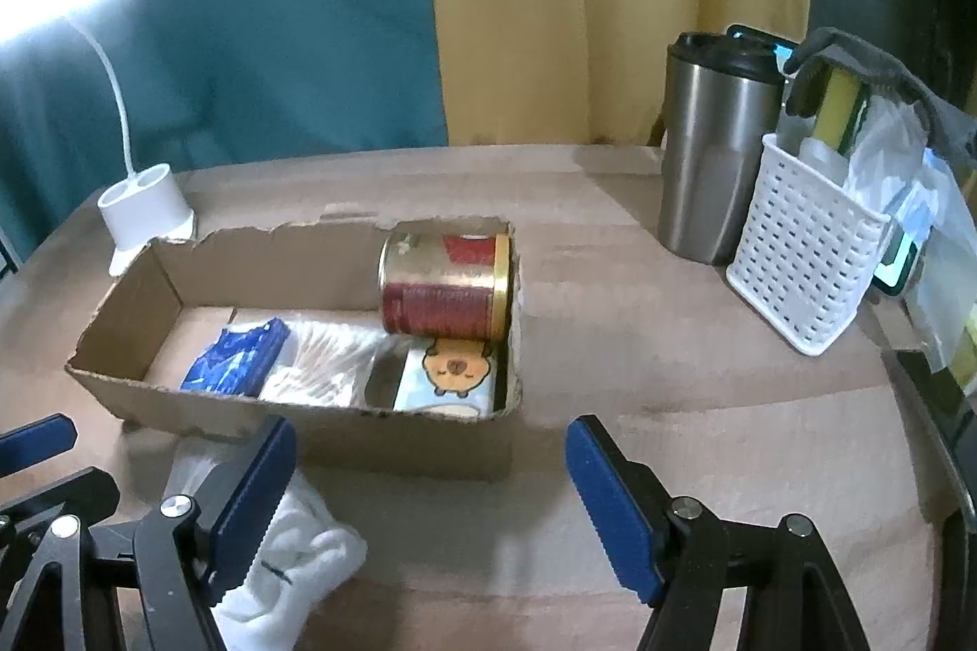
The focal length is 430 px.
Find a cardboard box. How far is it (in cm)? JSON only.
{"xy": [171, 302], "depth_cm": 28.8}
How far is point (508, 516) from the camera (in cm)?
18.1
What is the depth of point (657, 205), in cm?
35.0
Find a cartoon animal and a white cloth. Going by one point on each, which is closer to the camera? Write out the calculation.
Cartoon animal: at (457, 365), depth ≈ 21.0 cm
White cloth: at (306, 553), depth ≈ 14.2 cm
Compare the depths: 14.2 < 21.0
Closer to the camera: white cloth
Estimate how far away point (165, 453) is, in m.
0.216
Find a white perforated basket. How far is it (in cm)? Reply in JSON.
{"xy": [798, 207], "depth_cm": 18.4}
